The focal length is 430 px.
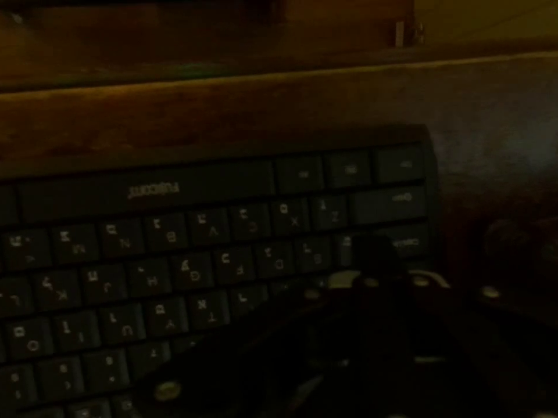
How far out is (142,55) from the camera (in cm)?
108.8

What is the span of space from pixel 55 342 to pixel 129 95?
0.116 m

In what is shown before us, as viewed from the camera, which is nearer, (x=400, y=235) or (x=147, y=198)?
(x=147, y=198)

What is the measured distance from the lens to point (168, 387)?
0.285ft

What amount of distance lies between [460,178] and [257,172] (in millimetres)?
116

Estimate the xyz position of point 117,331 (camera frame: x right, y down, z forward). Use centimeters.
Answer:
(-7.2, 5.5, 19.4)

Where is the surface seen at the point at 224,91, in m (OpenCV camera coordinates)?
(-0.026, -0.057, 0.209)

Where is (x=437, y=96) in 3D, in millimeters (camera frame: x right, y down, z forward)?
(84, -60, 224)

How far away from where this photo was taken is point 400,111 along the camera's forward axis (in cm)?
22.3

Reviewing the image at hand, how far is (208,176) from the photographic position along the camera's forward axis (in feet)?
0.649

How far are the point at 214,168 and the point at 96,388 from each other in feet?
0.369

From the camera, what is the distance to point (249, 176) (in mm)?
201

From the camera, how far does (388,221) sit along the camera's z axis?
215 mm

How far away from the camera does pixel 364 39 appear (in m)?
1.165

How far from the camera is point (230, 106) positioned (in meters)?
0.211

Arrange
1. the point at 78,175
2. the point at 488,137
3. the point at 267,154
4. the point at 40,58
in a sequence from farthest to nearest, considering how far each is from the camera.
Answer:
the point at 40,58 > the point at 488,137 > the point at 267,154 > the point at 78,175

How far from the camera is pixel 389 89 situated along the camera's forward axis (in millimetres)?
220

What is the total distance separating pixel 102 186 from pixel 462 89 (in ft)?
0.615

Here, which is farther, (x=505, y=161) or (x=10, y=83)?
(x=505, y=161)

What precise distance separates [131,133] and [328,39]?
1.055 meters

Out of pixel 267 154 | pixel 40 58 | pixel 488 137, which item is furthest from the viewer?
pixel 40 58

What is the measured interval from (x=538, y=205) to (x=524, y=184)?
0.017 meters
